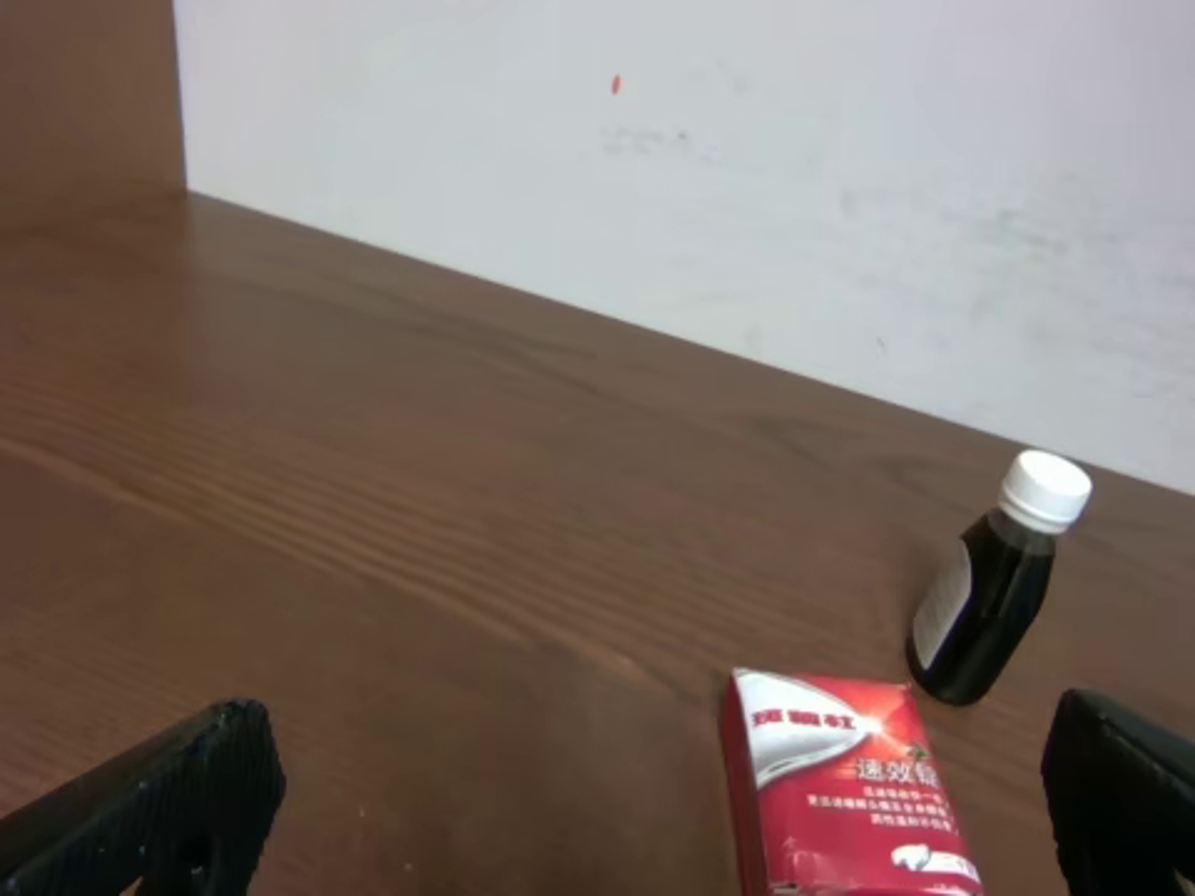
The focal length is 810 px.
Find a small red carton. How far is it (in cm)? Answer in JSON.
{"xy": [845, 817], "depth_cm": 24.8}
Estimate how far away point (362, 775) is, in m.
0.268
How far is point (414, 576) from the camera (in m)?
0.353
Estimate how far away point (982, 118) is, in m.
0.500
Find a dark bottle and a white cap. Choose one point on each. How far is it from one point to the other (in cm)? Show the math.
Dark bottle: pixel (989, 588), depth ≈ 32.8 cm
White cap: pixel (1044, 486), depth ≈ 30.8 cm
Gap across the image ≈ 4.4 cm
Depth gap = 32.8 - 30.8 = 2.0 cm
Total distance = sqrt(gap across the image^2 + depth gap^2) = sqrt(4.4^2 + 2.0^2) = 4.8 cm
